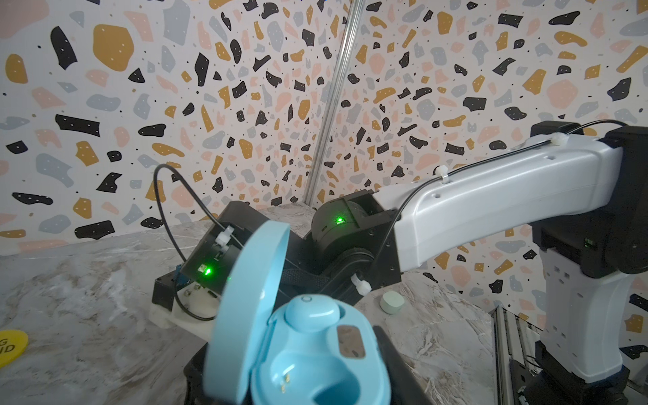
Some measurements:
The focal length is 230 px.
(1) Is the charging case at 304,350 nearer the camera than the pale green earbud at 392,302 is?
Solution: Yes
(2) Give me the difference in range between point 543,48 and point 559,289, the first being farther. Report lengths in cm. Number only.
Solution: 27.4
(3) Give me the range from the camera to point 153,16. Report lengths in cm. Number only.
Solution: 39.8
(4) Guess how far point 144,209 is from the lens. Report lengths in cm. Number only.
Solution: 51.7
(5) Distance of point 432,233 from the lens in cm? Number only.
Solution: 18.4
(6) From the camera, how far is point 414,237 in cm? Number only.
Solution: 17.9
